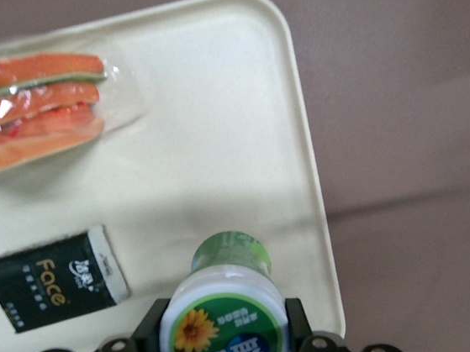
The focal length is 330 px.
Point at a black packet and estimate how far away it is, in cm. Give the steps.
Location: (66, 278)
Endpoints: (45, 244), (68, 317)
Size in the image = √((68 − 45)² + (317 − 244)²) = 77 px
True size ≈ 5.2 cm
Distance from the camera = focal length × true size / size in the image = 330 × 5.2 / 77 = 22.3 cm
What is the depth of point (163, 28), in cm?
21.0
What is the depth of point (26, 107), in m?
0.163
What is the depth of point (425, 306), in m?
0.250
